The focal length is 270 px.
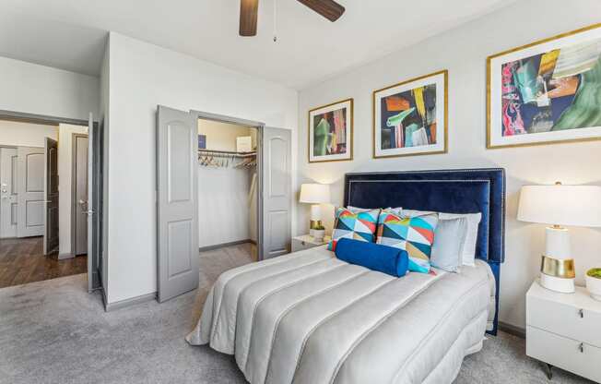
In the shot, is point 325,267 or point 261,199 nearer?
point 325,267

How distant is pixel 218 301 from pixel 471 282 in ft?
5.68

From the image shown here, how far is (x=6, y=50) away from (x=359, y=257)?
4.33m

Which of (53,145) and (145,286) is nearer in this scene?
(145,286)

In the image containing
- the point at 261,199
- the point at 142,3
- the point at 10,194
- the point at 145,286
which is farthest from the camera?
the point at 10,194

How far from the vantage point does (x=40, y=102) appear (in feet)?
10.8

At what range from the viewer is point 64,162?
4270 millimetres

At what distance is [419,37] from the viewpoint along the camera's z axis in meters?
2.73

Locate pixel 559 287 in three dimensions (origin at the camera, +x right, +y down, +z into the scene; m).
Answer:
(1.73, 0.64, 1.80)

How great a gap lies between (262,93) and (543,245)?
3548 mm

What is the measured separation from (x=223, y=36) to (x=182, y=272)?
2.59 meters

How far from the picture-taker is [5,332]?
2.21 meters

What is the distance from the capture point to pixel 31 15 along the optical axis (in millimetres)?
2383

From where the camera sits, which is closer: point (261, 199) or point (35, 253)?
point (261, 199)

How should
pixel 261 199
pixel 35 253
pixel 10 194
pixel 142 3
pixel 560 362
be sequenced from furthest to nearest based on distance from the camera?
pixel 10 194, pixel 35 253, pixel 261 199, pixel 142 3, pixel 560 362

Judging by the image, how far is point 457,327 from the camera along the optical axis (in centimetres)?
150

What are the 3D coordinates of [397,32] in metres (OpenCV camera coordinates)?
(0.96, -1.57, 2.66)

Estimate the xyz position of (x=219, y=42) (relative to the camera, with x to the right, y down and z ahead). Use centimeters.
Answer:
(-86, -161, 288)

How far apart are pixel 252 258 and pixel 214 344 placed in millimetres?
2660

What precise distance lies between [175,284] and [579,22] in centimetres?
418

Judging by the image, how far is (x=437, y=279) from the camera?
6.04 feet

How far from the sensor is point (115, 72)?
2.67 m

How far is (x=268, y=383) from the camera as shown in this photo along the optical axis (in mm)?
1361
